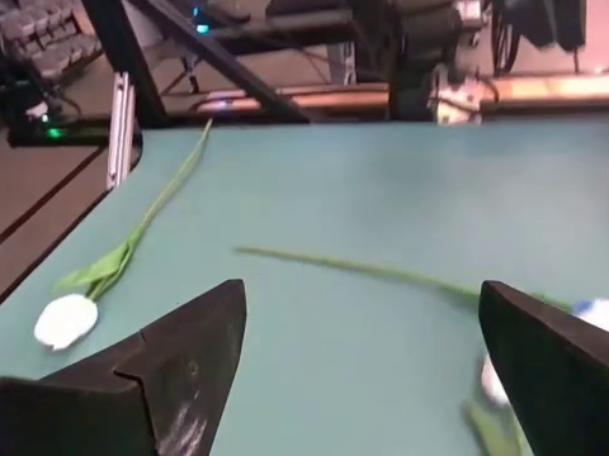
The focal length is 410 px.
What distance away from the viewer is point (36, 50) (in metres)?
3.610

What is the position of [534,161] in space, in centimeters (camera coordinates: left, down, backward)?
(-24.6, -7.1, -42.6)

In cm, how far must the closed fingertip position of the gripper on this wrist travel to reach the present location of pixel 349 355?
20.4

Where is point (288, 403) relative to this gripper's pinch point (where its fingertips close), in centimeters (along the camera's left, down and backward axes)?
(2.7, 10.0, -17.0)

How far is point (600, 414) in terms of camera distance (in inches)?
2.48

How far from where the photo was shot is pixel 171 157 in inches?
22.19

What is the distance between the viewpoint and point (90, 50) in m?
3.894

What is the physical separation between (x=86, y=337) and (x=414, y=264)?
0.939 ft

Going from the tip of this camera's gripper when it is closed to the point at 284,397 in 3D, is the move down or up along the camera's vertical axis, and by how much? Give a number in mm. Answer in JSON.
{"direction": "down", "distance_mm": 97}

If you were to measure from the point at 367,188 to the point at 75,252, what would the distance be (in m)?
0.319

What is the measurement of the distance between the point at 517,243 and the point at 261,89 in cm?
36.1

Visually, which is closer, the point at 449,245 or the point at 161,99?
the point at 449,245

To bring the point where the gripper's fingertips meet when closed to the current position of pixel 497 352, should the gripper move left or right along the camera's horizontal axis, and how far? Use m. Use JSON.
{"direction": "right", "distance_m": 0.029}

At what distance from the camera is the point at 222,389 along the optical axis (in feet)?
0.294

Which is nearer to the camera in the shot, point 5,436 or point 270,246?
point 5,436

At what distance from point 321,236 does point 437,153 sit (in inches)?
6.95

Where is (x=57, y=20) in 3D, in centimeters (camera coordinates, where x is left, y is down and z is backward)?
(216.0, -182.0, -370.9)

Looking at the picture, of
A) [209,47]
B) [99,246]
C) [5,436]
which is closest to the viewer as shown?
[5,436]

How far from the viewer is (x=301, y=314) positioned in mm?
334

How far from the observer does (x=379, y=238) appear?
0.384m

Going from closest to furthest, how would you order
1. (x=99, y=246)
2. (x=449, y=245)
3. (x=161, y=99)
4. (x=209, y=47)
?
1. (x=449, y=245)
2. (x=99, y=246)
3. (x=209, y=47)
4. (x=161, y=99)

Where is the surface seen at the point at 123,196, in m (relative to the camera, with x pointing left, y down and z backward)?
(0.222, -0.038, -0.518)

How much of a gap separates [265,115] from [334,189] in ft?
0.593

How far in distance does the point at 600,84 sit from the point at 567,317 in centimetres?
58.6

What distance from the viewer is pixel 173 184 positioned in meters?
0.517

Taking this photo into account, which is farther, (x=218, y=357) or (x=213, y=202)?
(x=213, y=202)

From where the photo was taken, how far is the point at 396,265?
35.6 centimetres
